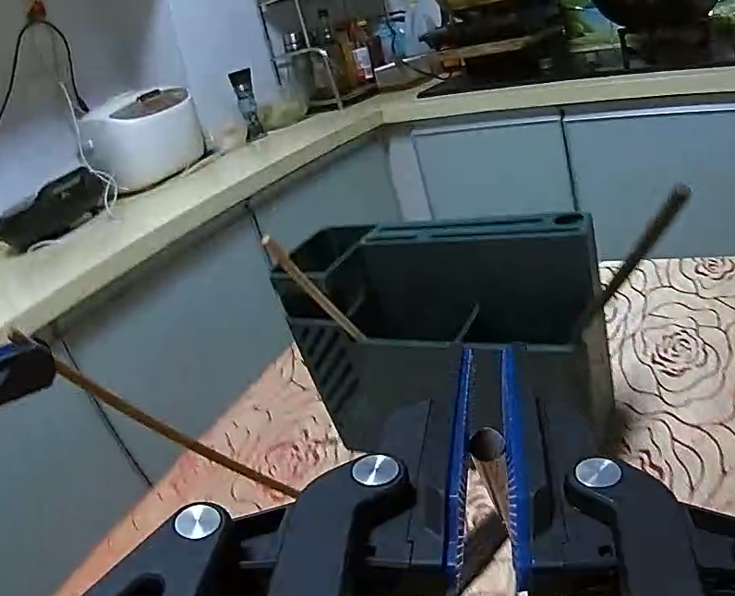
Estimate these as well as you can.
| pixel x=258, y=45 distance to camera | 1455 millimetres |
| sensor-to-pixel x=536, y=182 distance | 1155 millimetres |
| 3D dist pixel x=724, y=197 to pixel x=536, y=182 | 400 millimetres |
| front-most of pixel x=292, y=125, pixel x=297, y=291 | pixel x=297, y=291 |
